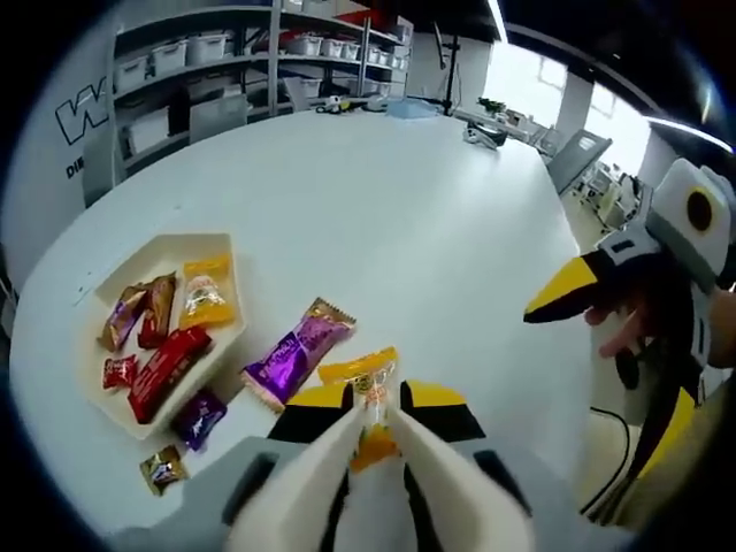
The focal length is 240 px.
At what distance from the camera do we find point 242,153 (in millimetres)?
478

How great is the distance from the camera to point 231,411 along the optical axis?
12.3cm

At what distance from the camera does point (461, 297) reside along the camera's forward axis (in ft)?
0.70

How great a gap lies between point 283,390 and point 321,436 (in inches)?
3.35

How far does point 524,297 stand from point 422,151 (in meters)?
0.46

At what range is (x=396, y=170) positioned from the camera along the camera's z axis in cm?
41.3

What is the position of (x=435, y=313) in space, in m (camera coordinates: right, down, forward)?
(0.052, 0.031, 0.197)

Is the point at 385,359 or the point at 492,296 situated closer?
the point at 385,359

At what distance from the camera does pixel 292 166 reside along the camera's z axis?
0.41 m

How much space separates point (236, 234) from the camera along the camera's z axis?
0.826 ft

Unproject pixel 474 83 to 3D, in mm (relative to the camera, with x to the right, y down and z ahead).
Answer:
(1921, -3639, 3209)

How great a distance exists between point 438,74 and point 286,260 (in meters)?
4.57

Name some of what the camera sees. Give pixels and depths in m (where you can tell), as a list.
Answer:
- cream tray [130,255]
- purple packet [291,352]: 0.145 m
- yellow candy packet [360,370]: 0.153 m
- small purple candy [197,416]: 0.107 m
- red bar [165,370]

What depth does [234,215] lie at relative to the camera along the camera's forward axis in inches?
10.96

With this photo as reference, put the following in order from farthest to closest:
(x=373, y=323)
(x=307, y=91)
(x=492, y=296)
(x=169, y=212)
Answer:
(x=307, y=91), (x=169, y=212), (x=492, y=296), (x=373, y=323)

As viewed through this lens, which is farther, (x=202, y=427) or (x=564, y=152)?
(x=564, y=152)

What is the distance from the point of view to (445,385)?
0.15 meters

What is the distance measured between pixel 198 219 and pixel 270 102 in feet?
6.98
